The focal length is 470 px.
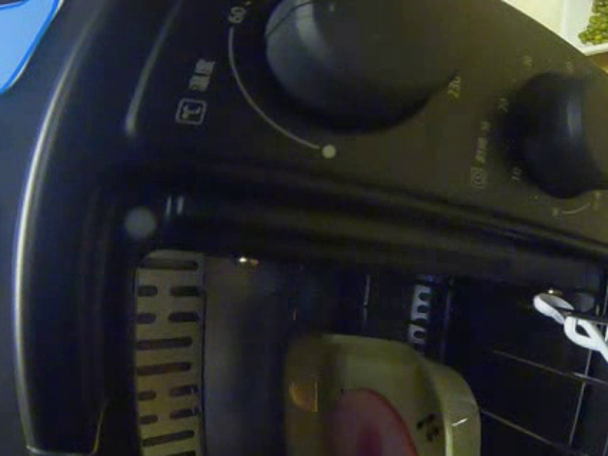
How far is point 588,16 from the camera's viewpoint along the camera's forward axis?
17.2 cm

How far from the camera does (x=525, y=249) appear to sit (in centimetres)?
10.5

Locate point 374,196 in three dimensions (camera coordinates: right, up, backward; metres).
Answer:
(0.013, 0.007, -0.084)

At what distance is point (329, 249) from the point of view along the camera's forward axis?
8.7cm

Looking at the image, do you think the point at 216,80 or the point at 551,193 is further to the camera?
the point at 551,193

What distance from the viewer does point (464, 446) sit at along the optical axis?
10.9 cm

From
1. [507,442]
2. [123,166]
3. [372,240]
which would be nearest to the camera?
[123,166]

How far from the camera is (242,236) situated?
80mm

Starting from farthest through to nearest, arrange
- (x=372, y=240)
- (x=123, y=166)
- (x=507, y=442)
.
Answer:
1. (x=507, y=442)
2. (x=372, y=240)
3. (x=123, y=166)

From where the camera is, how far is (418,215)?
0.090 m

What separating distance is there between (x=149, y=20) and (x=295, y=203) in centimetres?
4.6

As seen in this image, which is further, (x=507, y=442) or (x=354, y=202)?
(x=507, y=442)

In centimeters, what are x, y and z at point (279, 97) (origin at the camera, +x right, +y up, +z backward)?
(-0.5, 2.5, -7.6)

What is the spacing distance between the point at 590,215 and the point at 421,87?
71 mm

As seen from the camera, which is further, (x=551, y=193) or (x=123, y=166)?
(x=551, y=193)

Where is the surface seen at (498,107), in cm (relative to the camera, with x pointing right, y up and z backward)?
(4.1, 3.3, -9.5)

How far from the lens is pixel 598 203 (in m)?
0.111

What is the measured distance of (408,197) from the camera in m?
0.087

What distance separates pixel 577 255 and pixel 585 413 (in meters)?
0.053

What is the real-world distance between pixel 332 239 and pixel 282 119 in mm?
27

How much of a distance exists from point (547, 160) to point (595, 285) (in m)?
0.056

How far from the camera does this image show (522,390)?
123 mm
